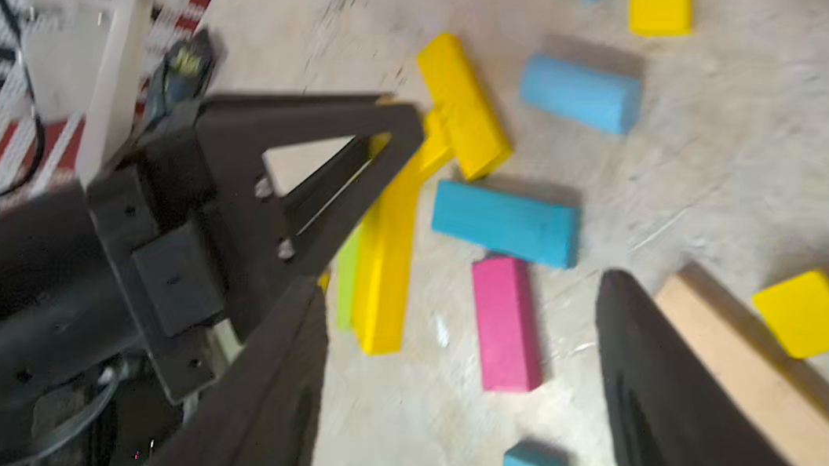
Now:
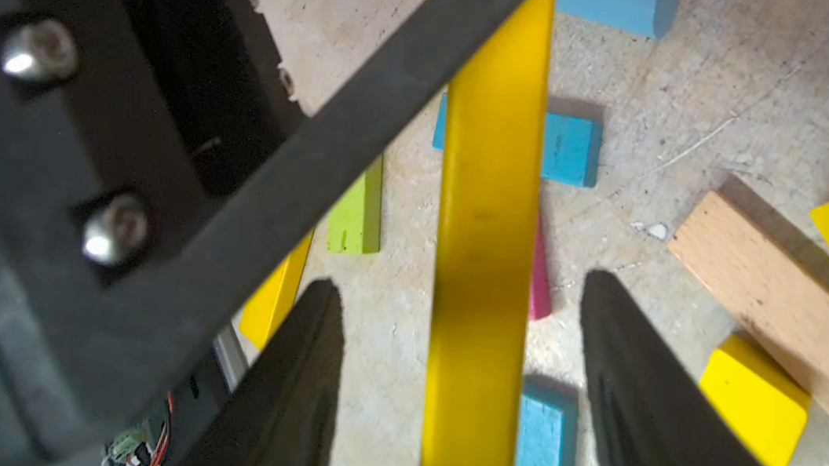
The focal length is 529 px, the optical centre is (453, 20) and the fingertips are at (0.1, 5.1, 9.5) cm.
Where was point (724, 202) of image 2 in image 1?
[684, 285]
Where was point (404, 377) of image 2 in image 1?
[411, 445]
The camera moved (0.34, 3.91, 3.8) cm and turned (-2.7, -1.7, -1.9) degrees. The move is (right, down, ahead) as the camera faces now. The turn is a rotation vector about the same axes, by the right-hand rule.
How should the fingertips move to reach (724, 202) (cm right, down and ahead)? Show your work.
Match in image 1: (684, 285)
Lens distortion: small, but non-square pixels can throw off triangulation
Depth ≈ 20.7 cm
Right of the camera ≈ 10.6 cm
Down from the camera ≈ 6.7 cm
From the fingertips = (right, down, depth) − fingertips = (10.6, 6.7, 20.7) − (0.1, 5.1, 9.5) = (10.5, 1.6, 11.2) cm
Is that point where the fingertips would close? no
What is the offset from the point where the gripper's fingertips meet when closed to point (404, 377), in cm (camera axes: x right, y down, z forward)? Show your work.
Match in image 1: (411, 445)
Lens distortion: small, but non-square pixels can throw off triangulation
Depth ≈ 28.3 cm
Right of the camera ≈ -2.6 cm
Down from the camera ≈ 17.9 cm
From the fingertips = (right, down, depth) − fingertips = (-2.6, 17.9, 28.3) − (0.1, 5.1, 9.5) = (-2.7, 12.8, 18.8) cm
Is that point where the fingertips would close? no
